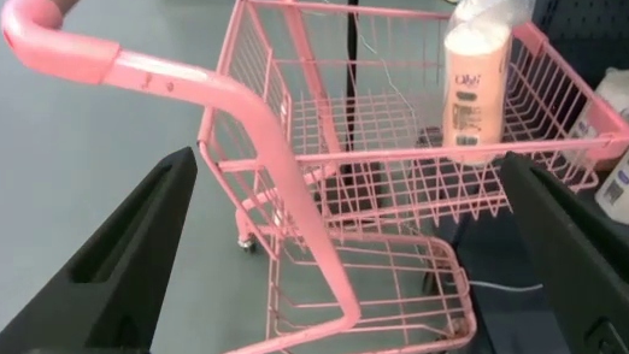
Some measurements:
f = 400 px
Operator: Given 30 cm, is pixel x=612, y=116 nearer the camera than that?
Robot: No.
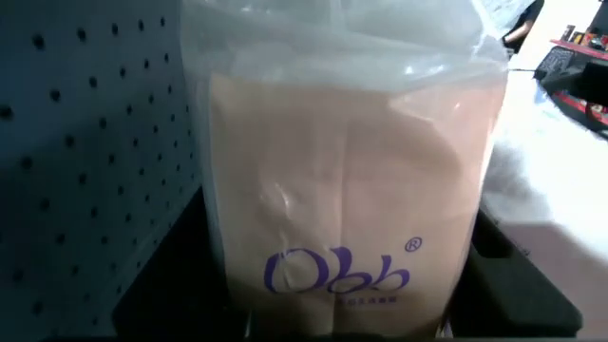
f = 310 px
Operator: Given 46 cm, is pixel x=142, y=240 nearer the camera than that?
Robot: Yes.
